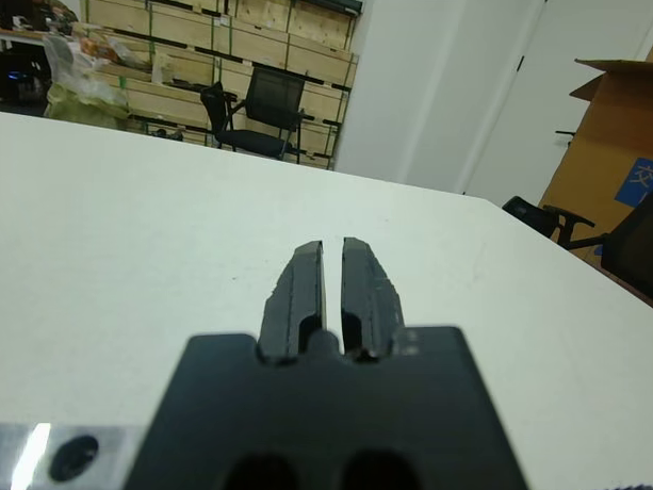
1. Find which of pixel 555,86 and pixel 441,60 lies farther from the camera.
pixel 441,60
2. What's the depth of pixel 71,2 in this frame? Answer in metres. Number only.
2.52
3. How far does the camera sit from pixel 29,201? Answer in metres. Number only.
0.27
